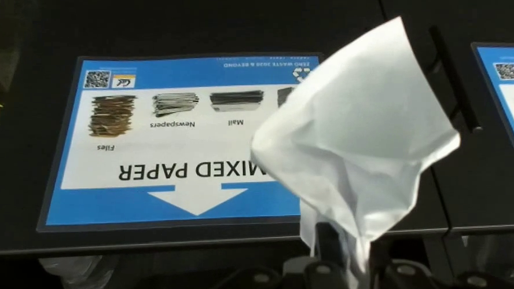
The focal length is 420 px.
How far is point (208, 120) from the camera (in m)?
0.459
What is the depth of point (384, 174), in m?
0.145
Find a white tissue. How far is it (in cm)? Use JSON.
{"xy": [349, 141], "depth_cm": 14.8}
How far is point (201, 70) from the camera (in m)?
0.496
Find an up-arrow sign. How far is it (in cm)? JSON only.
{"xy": [195, 196], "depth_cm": 41.2}
